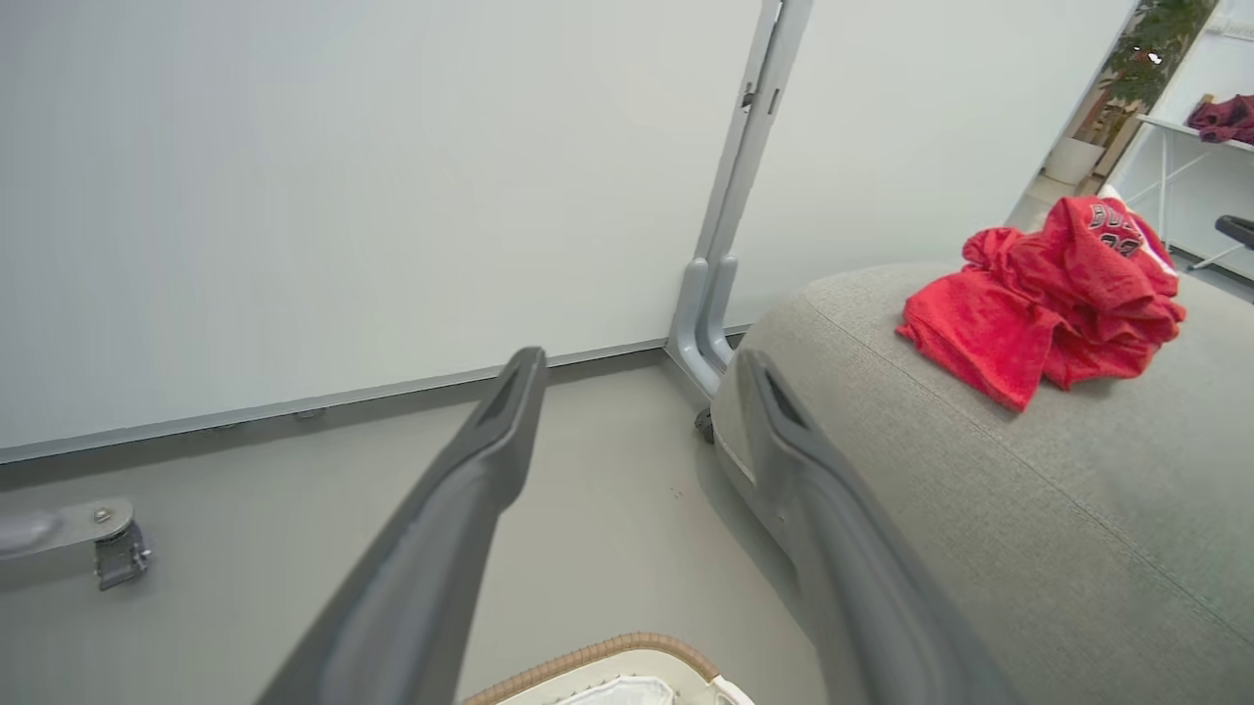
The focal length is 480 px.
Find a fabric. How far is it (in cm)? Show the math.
Pixel: (1055, 306)
Endpoints: (1007, 227), (1070, 385)
Span in pixels = sqrt((1070 - 1007)^2 + (385 - 227)^2) = 170 px
Real span: about 15.6 cm
Depth = focal length * real span / span in pixels = 480 * 15.6 / 170 = 44.0 cm
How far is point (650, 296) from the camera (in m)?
0.78
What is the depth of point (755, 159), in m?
0.72
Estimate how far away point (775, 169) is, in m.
0.75
